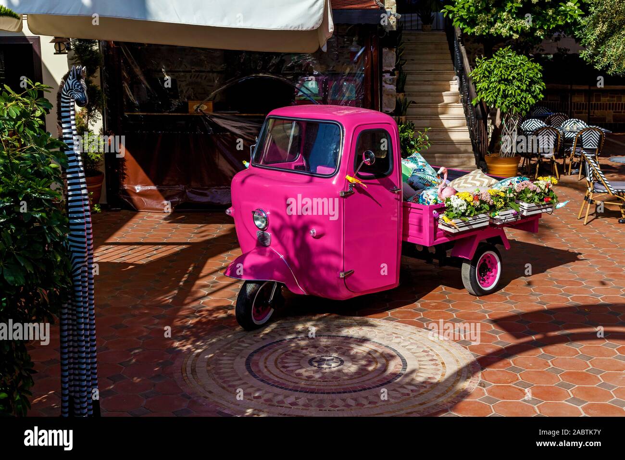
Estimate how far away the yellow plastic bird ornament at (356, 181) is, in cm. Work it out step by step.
Edge pixels: (345, 178), (366, 186)
Actual size ≈ 22.0 cm
Apparent size = √((366 − 345)² + (186 − 178)²) = 22 px
Focal length ≈ 700 px
Distance from the camera = focal length × actual size / apparent size = 700 × 22.0 / 22 = 700.0 cm
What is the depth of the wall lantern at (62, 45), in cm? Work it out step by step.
Edge pixels: (49, 42), (71, 42)
Actual size ≈ 34.8 cm
Apparent size = 71 − 49 = 22 px
Distance from the camera = focal length × actual size / apparent size = 700 × 34.8 / 22 = 1107.3 cm
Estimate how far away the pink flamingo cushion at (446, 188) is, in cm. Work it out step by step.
Edge pixels: (440, 167), (452, 196)
Actual size ≈ 33.6 cm
Apparent size = √((452 − 440)² + (196 − 167)²) = 31 px
Distance from the camera = focal length × actual size / apparent size = 700 × 33.6 / 31 = 758.7 cm
